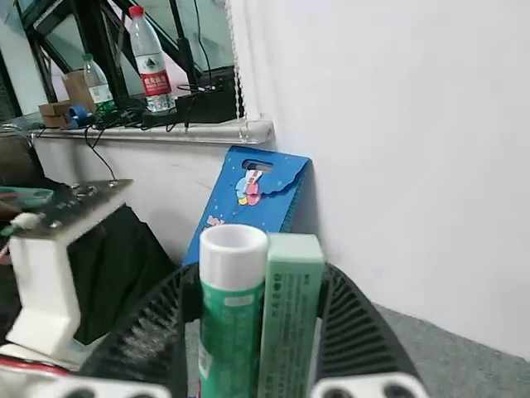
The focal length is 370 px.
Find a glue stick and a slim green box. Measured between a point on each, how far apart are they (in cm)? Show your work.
Glue stick: at (231, 322), depth ≈ 11.5 cm
Slim green box: at (289, 316), depth ≈ 11.7 cm
Difference across the image ≈ 1.8 cm
Depth difference = 11.7 − 11.5 = 0.2 cm
Total distance = √(difference across the image² + depth difference²) = √(1.8² + 0.2²) = 1.8 cm
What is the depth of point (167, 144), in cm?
90.7
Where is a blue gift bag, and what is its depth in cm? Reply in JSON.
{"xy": [248, 200], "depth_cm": 59.7}
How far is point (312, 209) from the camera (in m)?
0.58
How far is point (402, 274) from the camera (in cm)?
50.0
